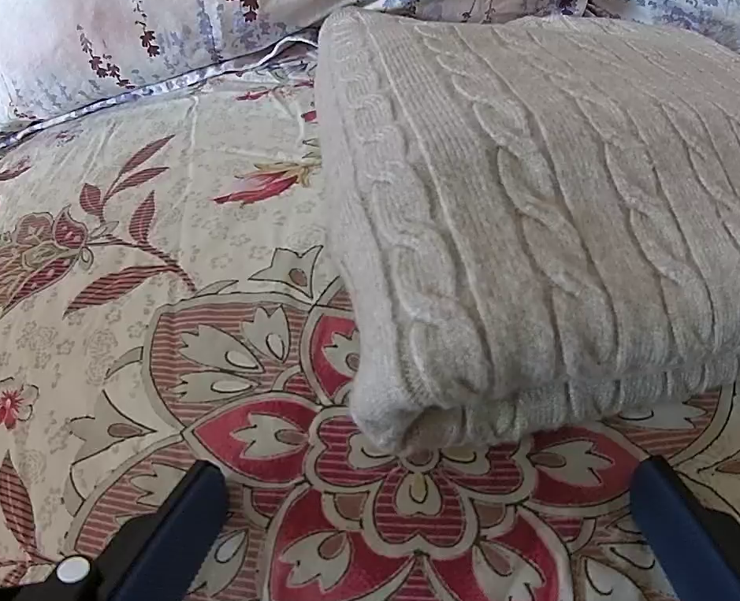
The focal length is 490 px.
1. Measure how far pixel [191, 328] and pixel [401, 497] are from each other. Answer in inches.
3.4 inches
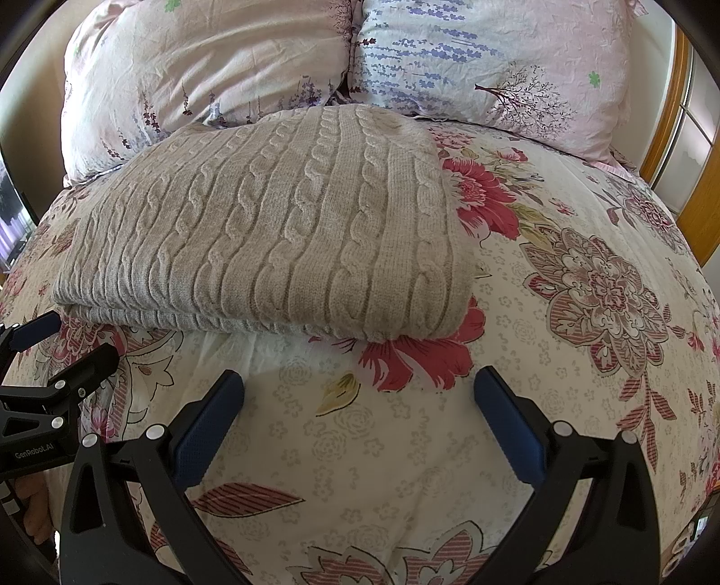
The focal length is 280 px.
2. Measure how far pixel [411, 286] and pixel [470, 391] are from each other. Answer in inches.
2.1 inches
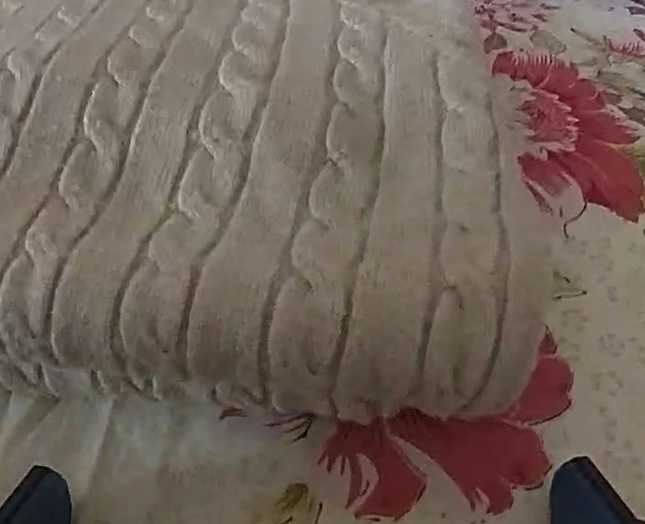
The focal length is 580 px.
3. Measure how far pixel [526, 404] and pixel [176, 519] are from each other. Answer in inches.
3.3 inches
